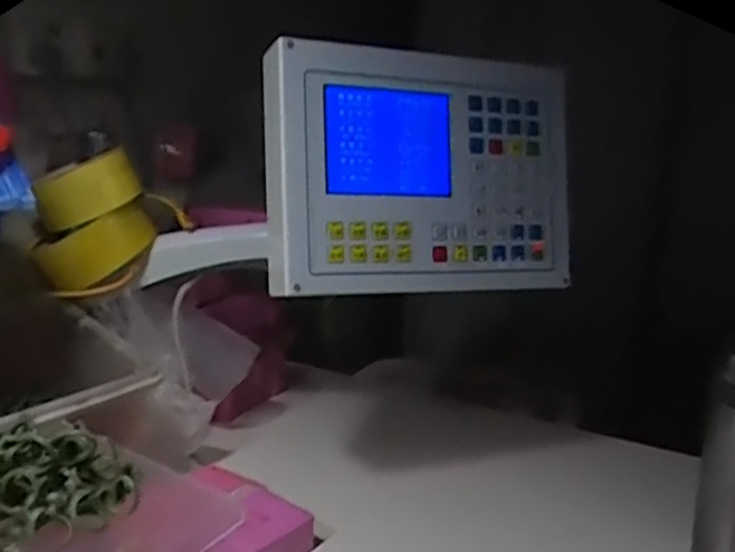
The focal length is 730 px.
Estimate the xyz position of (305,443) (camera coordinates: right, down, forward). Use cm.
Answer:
(-6.4, 17.1, 75.2)

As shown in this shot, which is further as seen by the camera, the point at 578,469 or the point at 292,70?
the point at 578,469

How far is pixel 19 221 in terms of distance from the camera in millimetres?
633

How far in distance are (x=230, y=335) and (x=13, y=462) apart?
31.6cm

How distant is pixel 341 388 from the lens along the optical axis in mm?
882

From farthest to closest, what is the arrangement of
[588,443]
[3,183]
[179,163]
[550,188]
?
[179,163] → [588,443] → [550,188] → [3,183]

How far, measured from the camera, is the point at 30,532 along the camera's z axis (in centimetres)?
37.6

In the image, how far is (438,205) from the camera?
0.553 m

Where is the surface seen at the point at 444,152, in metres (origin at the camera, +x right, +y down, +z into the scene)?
(0.058, -0.094, 0.556)

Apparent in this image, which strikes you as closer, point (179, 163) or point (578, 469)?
point (578, 469)

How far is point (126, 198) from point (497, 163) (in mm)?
307

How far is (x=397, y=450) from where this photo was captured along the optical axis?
742 mm

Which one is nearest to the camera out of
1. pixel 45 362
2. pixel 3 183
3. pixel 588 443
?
pixel 3 183

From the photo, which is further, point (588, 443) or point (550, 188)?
point (588, 443)

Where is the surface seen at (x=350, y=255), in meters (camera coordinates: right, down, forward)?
(-0.013, -0.015, 0.531)

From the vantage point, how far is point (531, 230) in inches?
22.78

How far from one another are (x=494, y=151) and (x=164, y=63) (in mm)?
647

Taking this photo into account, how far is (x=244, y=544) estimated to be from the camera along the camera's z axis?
20.02 inches

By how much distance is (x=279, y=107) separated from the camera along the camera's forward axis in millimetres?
521

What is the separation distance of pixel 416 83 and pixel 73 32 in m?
0.627

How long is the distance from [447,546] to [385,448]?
11.5cm

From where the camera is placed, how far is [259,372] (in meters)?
0.835

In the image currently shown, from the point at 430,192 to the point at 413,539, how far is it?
337mm
